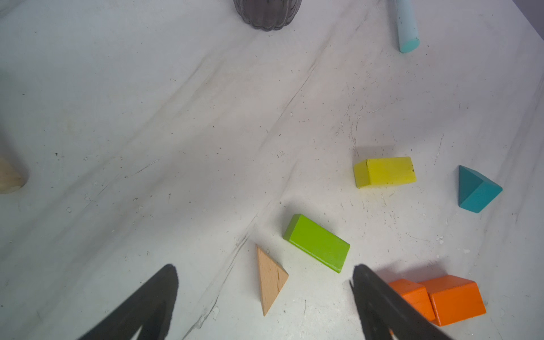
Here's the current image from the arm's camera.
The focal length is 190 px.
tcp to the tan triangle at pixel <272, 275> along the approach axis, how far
Looks like 5.8 cm.
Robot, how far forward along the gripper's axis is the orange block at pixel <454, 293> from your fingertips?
It's 6.2 cm.
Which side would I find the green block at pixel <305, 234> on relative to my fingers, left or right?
Right, as far as I can tell.
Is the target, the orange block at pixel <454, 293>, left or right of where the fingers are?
I'm going with right.
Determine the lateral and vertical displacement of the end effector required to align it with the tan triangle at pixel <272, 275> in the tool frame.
The gripper should go 0.5 cm right and 8.2 cm down.
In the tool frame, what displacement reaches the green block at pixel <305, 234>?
The fingertips will meet the green block at pixel <305, 234> after a gripper-frame move of 3.9 cm right, 5.8 cm down and 8.4 cm forward.
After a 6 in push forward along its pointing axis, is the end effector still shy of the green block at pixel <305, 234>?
nope
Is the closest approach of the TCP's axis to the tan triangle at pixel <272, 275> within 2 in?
nope
